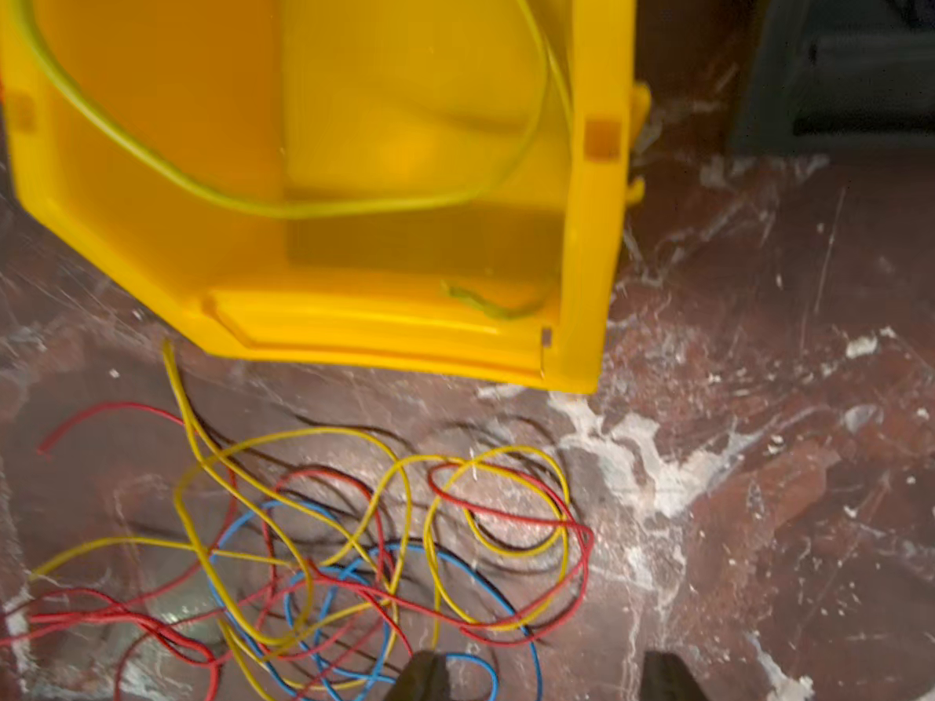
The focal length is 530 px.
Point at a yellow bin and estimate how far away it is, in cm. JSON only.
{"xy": [326, 107], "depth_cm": 17.0}
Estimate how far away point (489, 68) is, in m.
0.162
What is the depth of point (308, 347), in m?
0.158
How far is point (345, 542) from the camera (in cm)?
20.9
